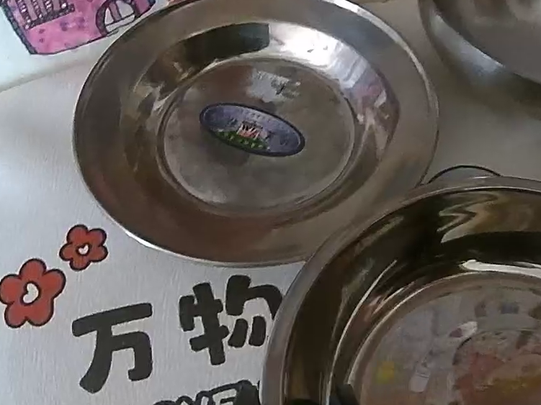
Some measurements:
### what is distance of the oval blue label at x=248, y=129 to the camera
0.249 metres

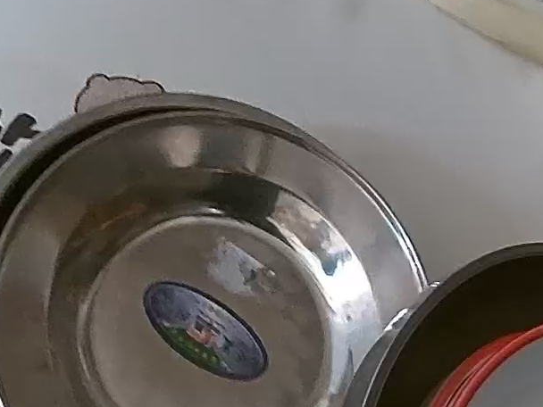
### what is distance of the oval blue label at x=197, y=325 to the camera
0.244 metres

